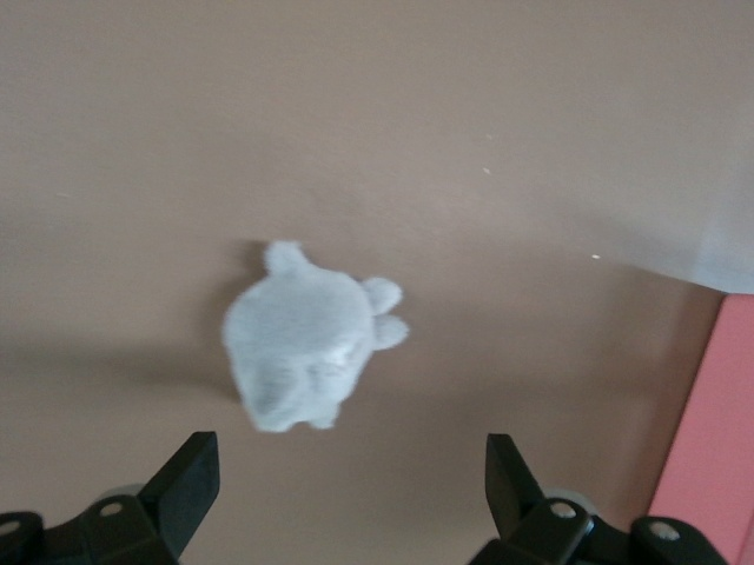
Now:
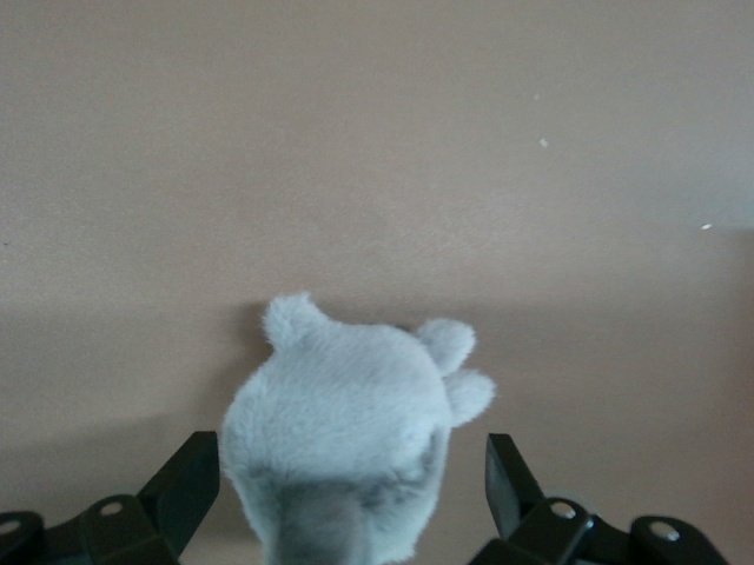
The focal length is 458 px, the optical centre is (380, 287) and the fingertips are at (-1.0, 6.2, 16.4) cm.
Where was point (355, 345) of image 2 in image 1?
[320, 280]
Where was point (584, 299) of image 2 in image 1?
[491, 289]
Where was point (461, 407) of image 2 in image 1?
[382, 338]
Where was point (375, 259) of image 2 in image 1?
[347, 229]
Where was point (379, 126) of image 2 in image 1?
[369, 135]
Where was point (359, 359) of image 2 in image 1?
[321, 289]
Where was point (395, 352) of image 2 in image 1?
[345, 290]
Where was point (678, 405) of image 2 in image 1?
[544, 375]
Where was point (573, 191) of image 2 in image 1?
[501, 210]
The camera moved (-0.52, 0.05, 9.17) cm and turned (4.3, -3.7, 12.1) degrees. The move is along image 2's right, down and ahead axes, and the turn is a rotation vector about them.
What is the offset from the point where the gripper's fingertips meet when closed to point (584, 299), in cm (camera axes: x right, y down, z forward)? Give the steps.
Same point in image 1: (491, 289)
Lens distortion: small
Without the rotation = (491, 289) rotated by (-4.3, 3.7, -12.1) degrees = (524, 297)
Disparity in x = 524 − 584 = -60 px
Pixels from centre = 524 − 380 = 144 px
Depth = (focal length × move right − pixels from centre × move ahead) / disparity = (458 × (-0.52) − 144 × 9.17) / (-60) = (-238.16 − 1320.48) / (-60) = -1558.64 / (-60) = 26.0 cm
Right of the camera = (x − centre x) × depth / focal length = (584 − 380) × 26.0 / 458 = 11.6 cm
Down from the camera = (y − centre y) × depth / focal length = (299 − 287) × 26.0 / 458 = 0.7 cm
From the fingertips = (right, down, depth) − fingertips = (11.6, 0.7, 26.0) − (-1.0, 6.2, 16.4) = (12.6, -5.5, 9.6) cm
Between the fingers? no
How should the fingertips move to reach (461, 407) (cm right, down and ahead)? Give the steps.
Same point in image 1: (382, 338)
Lens distortion: small
Without the rotation = (382, 338) rotated by (-4.3, 3.7, -12.1) degrees = (426, 368)
Disparity in y = 368 − 407 = -39 px
Pixels from centre = 368 − 287 = 81 px
Depth = (focal length × move down − pixels from centre × move ahead) / disparity = (458 × 0.05 − 81 × 9.17) / (-39) = (22.9 − 742.77) / (-39) = -719.87 / (-39) = 18.5 cm
Right of the camera = (x − centre x) × depth / focal length = (461 − 380) × 18.5 / 458 = 3.3 cm
Down from the camera = (y − centre y) × depth / focal length = (407 − 287) × 18.5 / 458 = 4.8 cm
From the fingertips = (right, down, depth) − fingertips = (3.3, 4.8, 18.5) − (-1.0, 6.2, 16.4) = (4.3, -1.4, 2.1) cm
Between the fingers? no
